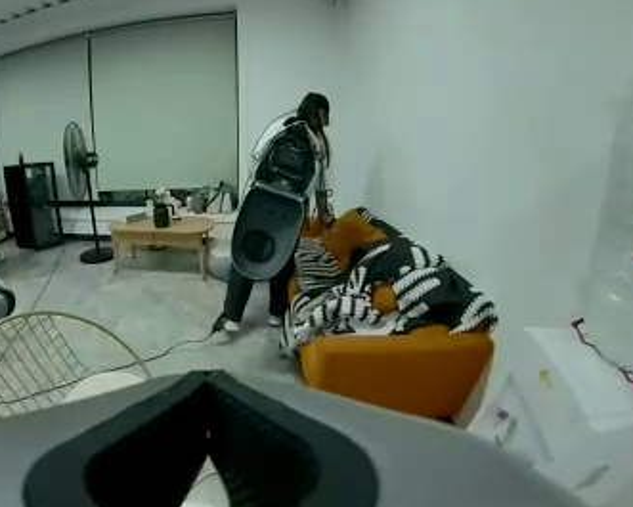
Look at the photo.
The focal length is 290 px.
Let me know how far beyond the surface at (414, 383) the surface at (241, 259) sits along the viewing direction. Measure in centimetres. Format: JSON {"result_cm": 35}
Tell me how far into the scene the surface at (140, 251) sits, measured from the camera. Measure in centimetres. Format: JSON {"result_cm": 306}
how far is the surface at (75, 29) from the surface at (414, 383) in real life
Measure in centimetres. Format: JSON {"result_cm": 472}
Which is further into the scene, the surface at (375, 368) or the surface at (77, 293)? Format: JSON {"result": "surface at (77, 293)"}
